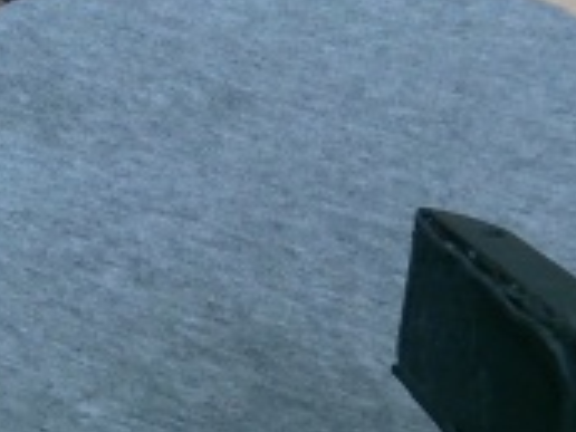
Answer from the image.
dist the surface at (51, 366) to the surface at (88, 51):
0.072 metres
the surface at (15, 413) observed depth:
0.121 metres
depth of the surface at (88, 51):
0.158 metres
camera-to-surface at (199, 286) distance:
0.140 metres
